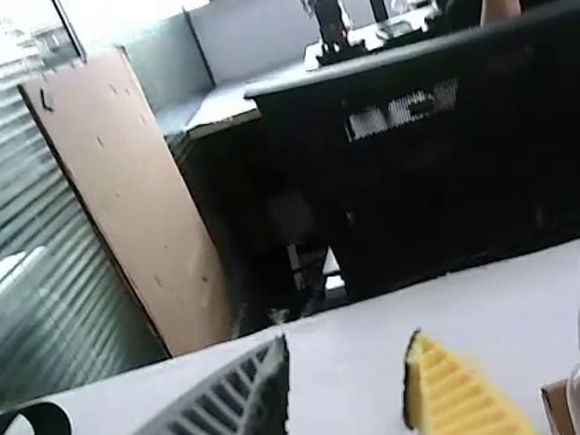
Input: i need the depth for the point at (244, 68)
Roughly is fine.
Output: 94 in
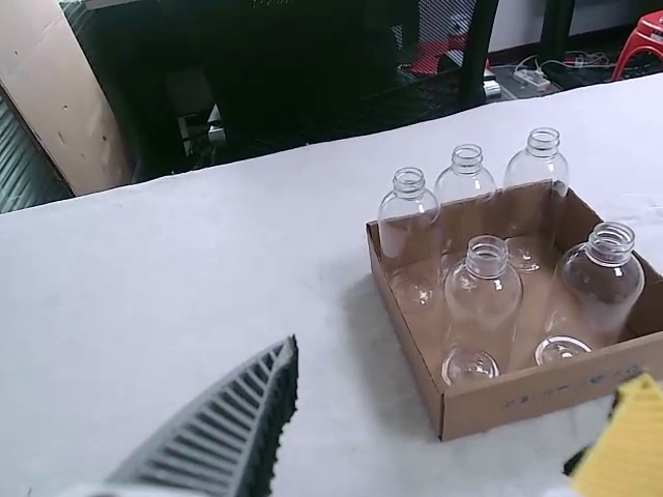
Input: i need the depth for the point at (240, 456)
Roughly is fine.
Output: 3 in
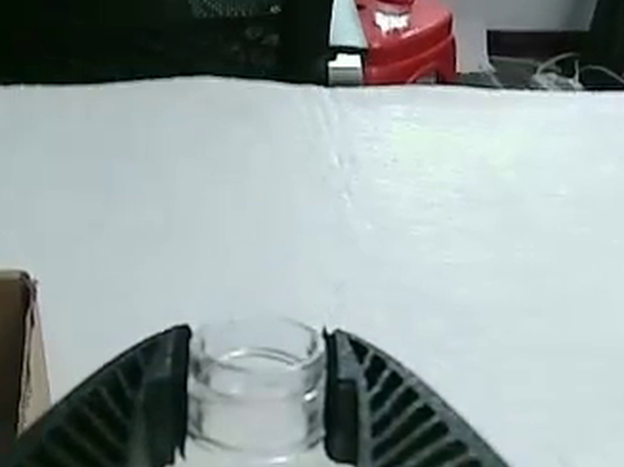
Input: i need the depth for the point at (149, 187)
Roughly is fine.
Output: 16 in
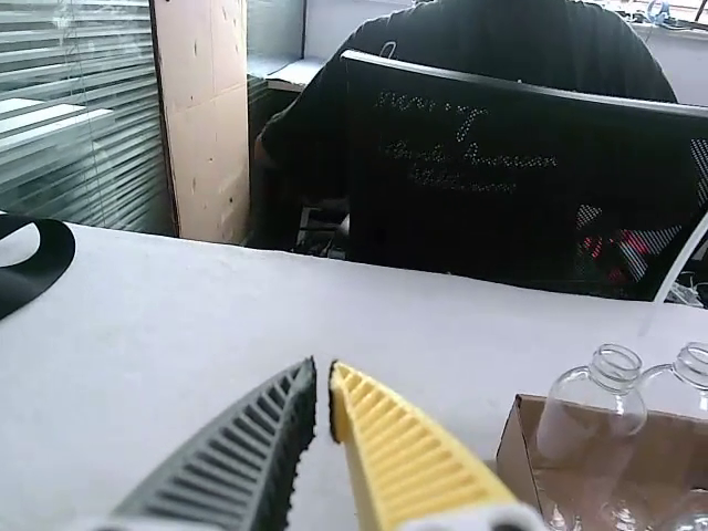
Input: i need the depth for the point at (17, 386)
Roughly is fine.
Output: 13 in
